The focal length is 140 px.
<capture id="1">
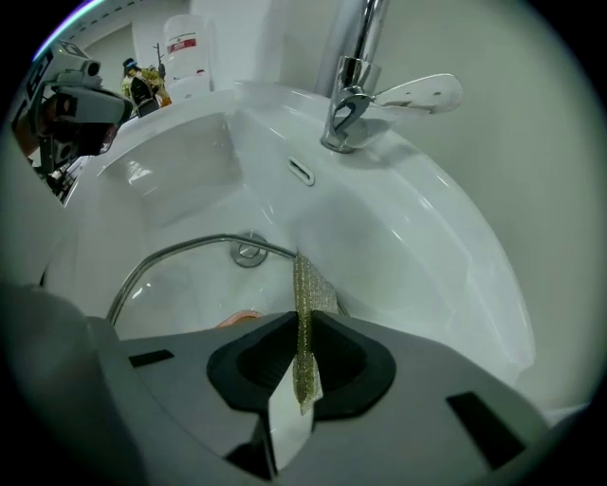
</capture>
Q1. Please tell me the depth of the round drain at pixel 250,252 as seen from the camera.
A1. 23.7 cm

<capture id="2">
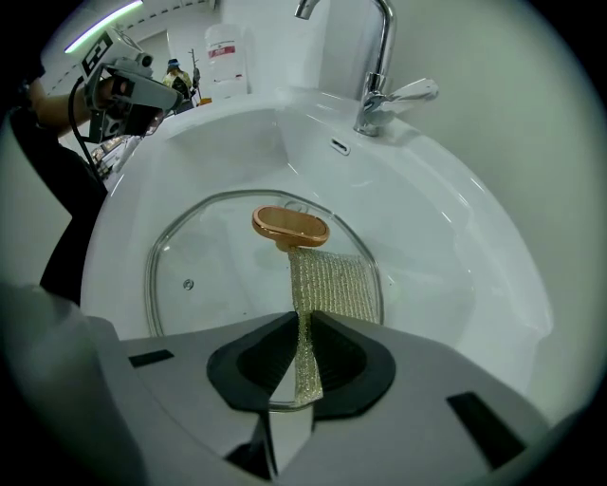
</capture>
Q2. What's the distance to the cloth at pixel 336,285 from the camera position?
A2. 12.7 cm

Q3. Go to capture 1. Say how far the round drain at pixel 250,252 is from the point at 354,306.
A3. 19.0 cm

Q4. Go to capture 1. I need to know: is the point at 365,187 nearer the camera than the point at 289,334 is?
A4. no

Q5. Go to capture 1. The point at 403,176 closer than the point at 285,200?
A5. yes

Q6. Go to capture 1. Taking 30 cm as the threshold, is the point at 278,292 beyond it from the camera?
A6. no

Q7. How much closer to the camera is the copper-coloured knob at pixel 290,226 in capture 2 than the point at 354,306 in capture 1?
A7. 5.3 cm

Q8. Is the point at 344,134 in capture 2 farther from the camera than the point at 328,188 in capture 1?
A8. yes

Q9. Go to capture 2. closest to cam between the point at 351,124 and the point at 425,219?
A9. the point at 425,219

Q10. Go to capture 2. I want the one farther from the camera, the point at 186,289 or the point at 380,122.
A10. the point at 186,289

